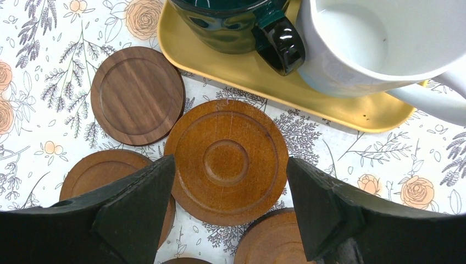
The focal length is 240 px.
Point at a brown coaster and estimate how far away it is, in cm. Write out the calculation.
Pixel: (225, 142)
Edge pixels: (216, 100), (239, 223)
Size in pixels = √((239 - 216)² + (223 - 100)²) = 125 px
Actual size ≈ 10.8 cm
Depth = focal length · actual size / size in pixels = 240 · 10.8 / 125 = 20.7 cm
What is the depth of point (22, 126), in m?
0.23
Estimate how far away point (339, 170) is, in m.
0.20
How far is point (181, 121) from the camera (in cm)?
20.5
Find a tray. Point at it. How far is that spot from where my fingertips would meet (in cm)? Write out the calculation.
Where the fingertips would meet: at (230, 164), depth ≈ 14.9 cm
Tray: at (372, 114), depth ≈ 19.7 cm
Forward = object depth - fingertip depth = 19.7 - 14.9 = 4.8 cm
Right of the fingertips ≈ 11.9 cm
Down from the fingertips ≈ -3.6 cm
Total distance = √(forward² + right² + down²) = √(4.8² + 11.9² + (-3.6)²) = 13.3 cm
